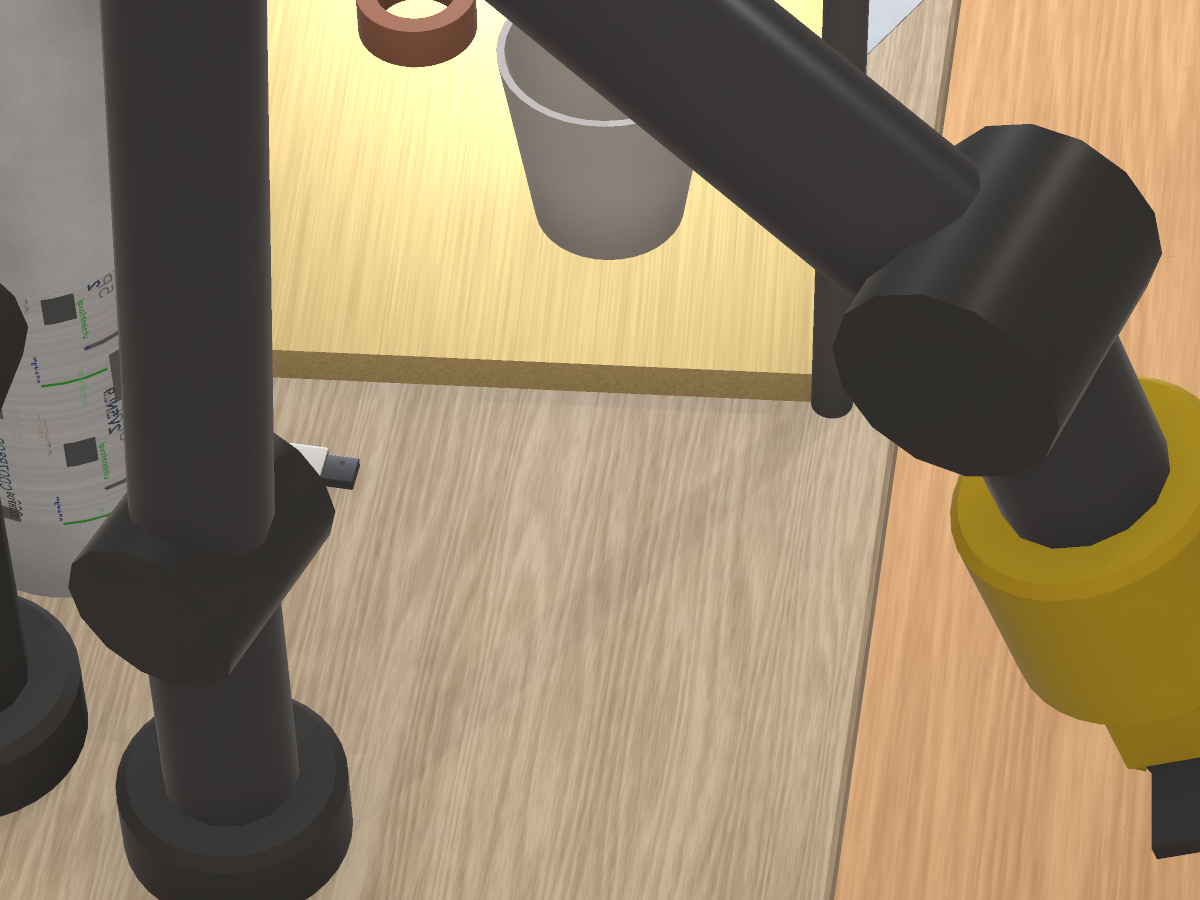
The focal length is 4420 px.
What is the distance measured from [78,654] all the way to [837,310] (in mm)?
298

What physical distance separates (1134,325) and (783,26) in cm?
166.9

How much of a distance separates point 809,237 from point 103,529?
374 mm

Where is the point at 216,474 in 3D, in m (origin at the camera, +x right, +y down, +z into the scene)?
(-0.116, 0.007, 1.339)

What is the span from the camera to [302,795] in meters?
1.481

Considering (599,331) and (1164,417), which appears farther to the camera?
(599,331)

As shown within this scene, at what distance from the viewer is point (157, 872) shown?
147.9 centimetres

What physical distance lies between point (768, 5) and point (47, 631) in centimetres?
52.9

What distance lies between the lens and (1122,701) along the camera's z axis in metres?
1.145

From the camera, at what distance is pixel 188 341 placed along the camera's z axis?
4.235 ft

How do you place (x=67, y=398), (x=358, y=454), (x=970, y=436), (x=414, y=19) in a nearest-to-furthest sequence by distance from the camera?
(x=970, y=436) < (x=67, y=398) < (x=358, y=454) < (x=414, y=19)

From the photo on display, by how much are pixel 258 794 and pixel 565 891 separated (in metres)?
0.112

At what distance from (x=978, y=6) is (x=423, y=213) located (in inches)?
50.67

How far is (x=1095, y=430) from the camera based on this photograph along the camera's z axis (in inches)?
43.17

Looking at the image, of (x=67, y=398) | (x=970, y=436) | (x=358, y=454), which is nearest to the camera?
(x=970, y=436)

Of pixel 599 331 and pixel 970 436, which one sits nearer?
pixel 970 436

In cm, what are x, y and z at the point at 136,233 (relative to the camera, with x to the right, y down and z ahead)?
(-13.2, -6.2, 126.2)

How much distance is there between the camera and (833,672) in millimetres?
1558

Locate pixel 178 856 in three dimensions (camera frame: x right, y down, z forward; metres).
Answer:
(-0.140, 0.135, 1.468)

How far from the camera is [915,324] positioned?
1.060 meters

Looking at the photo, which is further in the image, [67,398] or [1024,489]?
[67,398]

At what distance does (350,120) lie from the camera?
1.725 metres

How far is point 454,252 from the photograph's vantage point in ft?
5.499
